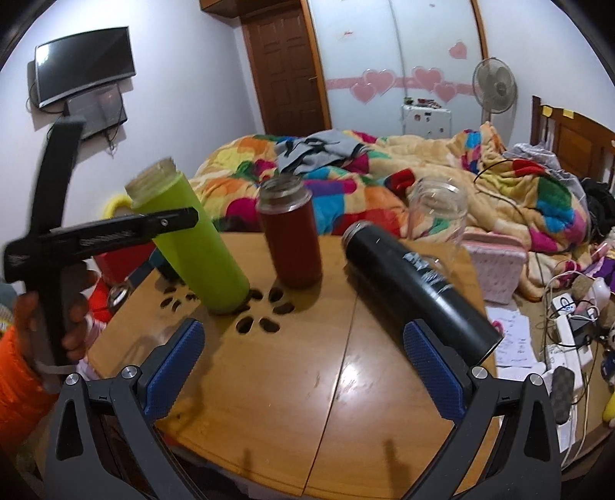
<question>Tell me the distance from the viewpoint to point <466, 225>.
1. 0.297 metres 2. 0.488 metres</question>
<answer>2</answer>
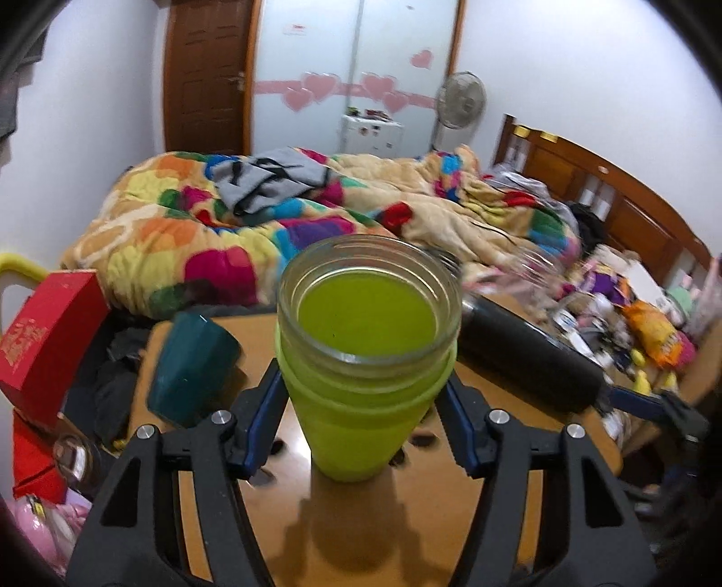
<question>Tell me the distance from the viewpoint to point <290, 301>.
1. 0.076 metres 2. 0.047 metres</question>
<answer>1</answer>
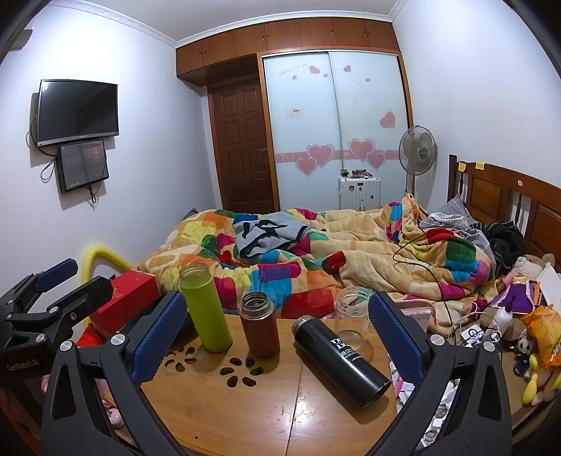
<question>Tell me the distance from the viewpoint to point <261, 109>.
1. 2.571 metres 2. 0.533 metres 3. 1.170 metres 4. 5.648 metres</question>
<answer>1</answer>
